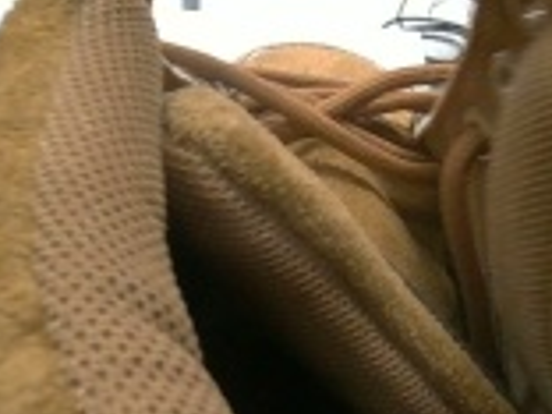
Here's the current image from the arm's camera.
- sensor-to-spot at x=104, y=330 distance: 6 cm
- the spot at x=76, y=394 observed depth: 6 cm
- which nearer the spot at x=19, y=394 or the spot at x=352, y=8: the spot at x=19, y=394
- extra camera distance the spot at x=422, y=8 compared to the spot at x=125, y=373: 200 cm
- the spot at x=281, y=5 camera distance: 203 cm
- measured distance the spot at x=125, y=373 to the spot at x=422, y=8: 211 cm
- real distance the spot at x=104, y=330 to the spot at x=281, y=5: 204 cm
